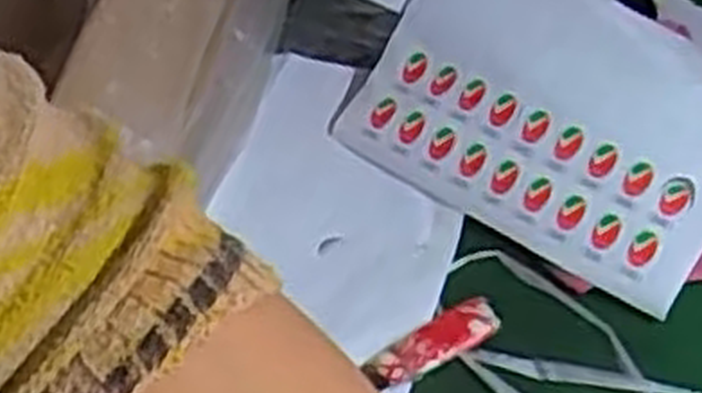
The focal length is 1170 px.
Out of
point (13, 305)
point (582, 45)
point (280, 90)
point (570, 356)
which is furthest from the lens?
point (280, 90)

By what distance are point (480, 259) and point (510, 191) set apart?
4.1 cm

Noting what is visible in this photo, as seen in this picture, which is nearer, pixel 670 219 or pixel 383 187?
pixel 670 219

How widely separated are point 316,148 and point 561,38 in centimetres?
16.2

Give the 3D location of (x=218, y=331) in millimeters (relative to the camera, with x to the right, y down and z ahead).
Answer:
(-28, 29, 256)

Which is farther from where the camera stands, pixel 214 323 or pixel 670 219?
pixel 670 219

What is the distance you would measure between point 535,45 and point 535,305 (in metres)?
0.154

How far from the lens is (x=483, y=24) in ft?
2.241

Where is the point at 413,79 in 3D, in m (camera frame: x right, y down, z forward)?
(0.037, -0.068, 0.688)

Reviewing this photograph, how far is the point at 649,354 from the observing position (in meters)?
0.595

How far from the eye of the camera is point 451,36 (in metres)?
0.681

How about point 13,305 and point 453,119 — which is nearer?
point 13,305

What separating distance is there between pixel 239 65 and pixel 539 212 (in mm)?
206

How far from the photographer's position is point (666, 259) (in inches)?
23.61

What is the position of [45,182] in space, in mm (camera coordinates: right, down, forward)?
(-64, -3, 259)

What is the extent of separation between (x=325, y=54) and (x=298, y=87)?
31mm

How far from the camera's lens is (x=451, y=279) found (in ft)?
2.093

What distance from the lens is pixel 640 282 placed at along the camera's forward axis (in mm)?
605

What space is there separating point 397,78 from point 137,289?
45.0 centimetres

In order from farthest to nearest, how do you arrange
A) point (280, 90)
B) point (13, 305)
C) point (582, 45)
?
point (280, 90)
point (582, 45)
point (13, 305)

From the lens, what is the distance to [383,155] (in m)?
0.690

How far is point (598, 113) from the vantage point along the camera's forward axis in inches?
25.65

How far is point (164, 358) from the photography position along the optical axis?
0.248 metres
